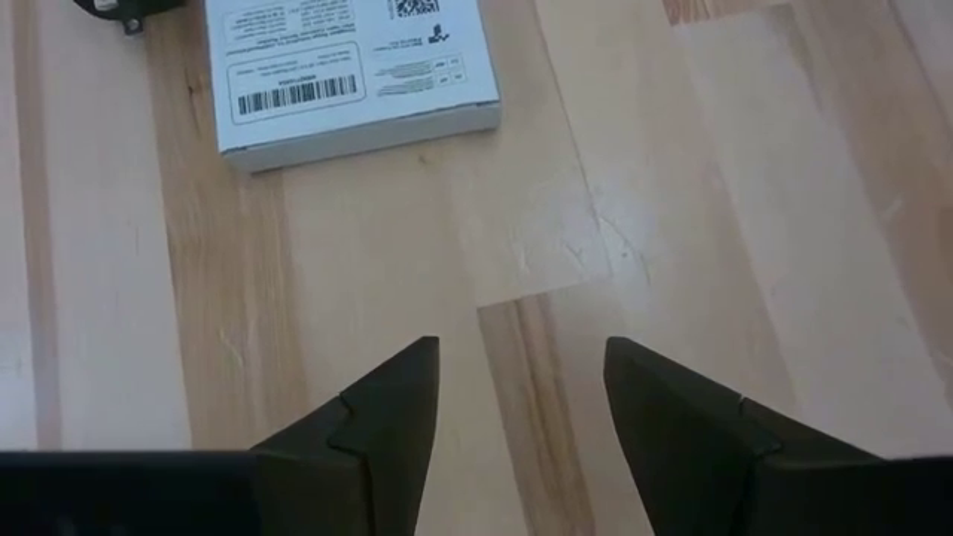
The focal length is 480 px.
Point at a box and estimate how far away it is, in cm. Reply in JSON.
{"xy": [349, 76], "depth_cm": 14.5}
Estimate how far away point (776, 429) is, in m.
0.06
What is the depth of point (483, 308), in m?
0.15
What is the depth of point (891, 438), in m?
0.14
